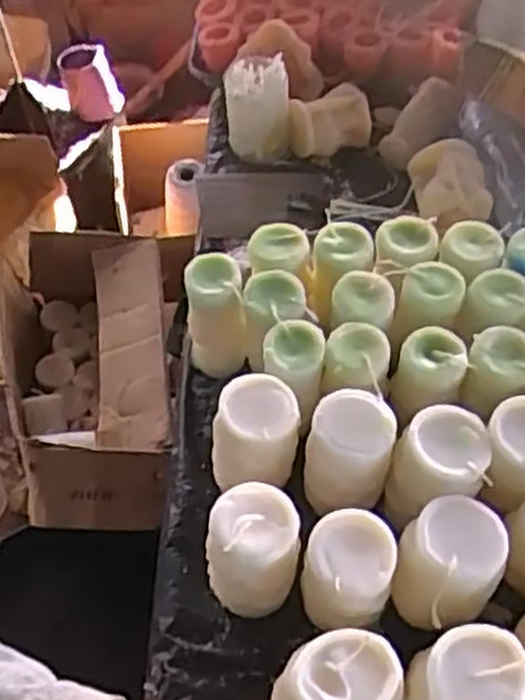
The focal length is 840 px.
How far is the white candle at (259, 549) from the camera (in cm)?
60.1
